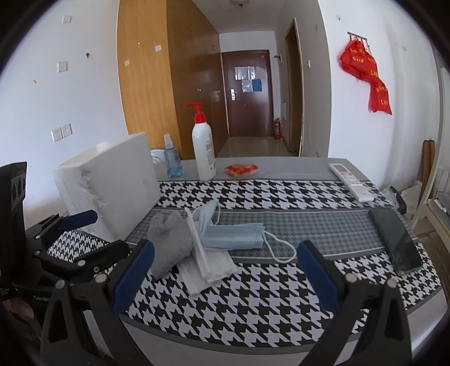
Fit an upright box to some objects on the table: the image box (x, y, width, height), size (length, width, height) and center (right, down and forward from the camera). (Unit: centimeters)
white tissue: [177, 209, 60, 85], [7.2, 7.2, 2.9], [-3.1, 10.2, 21.5] cm

